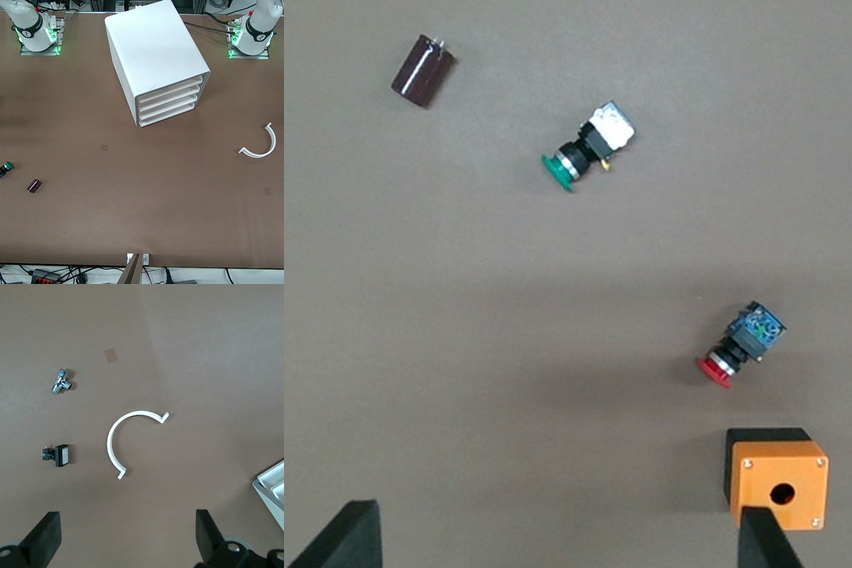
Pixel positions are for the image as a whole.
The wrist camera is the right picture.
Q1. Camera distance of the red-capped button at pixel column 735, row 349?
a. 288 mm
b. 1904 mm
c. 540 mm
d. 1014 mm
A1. c

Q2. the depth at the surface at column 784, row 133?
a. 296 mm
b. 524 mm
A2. b

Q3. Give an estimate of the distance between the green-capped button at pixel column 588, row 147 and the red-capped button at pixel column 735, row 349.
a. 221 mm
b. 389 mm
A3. a

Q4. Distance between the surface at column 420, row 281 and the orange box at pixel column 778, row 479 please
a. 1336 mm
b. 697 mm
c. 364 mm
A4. c

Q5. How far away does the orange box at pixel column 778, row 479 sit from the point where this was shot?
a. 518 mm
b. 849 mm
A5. a

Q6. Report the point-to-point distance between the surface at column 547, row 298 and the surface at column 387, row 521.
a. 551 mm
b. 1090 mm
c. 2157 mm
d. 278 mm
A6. d

